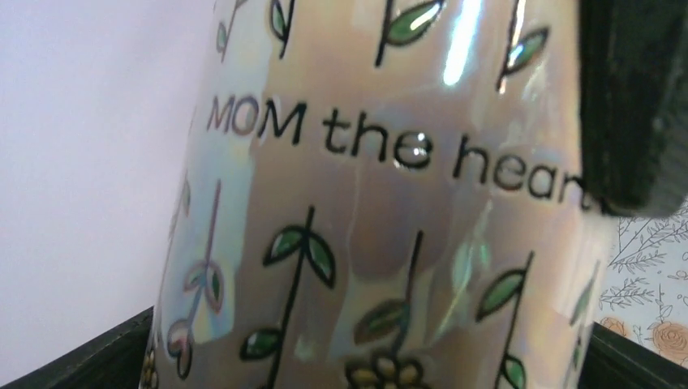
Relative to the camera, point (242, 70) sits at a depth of 2.4 in.
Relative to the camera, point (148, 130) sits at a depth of 14.6 in.
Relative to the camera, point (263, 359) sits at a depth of 2.4 in.
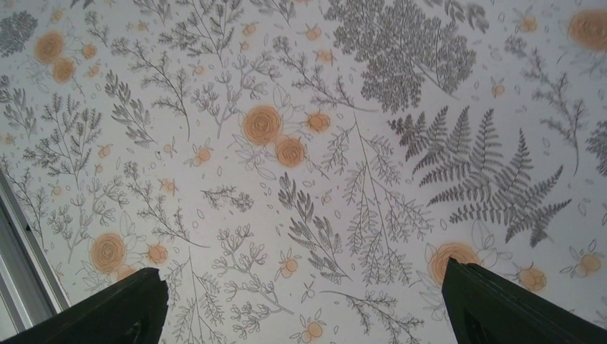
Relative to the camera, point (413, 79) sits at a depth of 11.2 in.
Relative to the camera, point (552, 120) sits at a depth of 10.2 in.
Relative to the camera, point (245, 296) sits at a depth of 11.0 in.
